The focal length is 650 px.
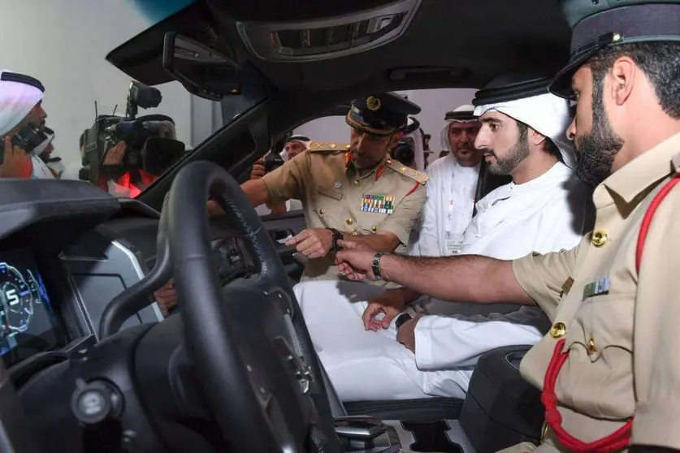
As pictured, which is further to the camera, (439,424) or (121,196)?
(439,424)

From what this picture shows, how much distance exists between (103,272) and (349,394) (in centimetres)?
86

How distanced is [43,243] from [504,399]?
101 centimetres

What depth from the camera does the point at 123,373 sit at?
804mm

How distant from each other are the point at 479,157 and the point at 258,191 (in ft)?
3.38

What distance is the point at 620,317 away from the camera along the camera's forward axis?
1.02 meters

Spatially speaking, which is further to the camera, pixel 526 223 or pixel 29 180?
pixel 526 223

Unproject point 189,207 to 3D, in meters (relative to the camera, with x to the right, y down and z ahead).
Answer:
(-0.17, -0.02, 0.74)

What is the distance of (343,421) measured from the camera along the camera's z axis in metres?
1.28

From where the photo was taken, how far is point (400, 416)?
1718 mm

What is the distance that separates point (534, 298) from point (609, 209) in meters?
0.45

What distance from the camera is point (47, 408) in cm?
83

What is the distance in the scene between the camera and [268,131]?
2.16 m

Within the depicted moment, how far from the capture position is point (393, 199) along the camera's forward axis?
284 centimetres

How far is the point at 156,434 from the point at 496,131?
61.8 inches

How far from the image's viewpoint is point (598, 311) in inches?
42.7

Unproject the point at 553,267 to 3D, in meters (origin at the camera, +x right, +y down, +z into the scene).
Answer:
(0.51, 0.10, 1.54)

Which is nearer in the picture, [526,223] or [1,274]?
[1,274]

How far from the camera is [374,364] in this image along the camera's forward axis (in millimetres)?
1897

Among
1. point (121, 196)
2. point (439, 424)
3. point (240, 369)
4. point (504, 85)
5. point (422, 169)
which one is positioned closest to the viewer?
point (240, 369)

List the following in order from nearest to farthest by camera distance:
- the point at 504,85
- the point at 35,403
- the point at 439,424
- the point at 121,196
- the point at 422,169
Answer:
1. the point at 35,403
2. the point at 121,196
3. the point at 439,424
4. the point at 504,85
5. the point at 422,169

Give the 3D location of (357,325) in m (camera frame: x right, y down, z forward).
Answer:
(0.06, 0.33, 2.16)

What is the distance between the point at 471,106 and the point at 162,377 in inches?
119
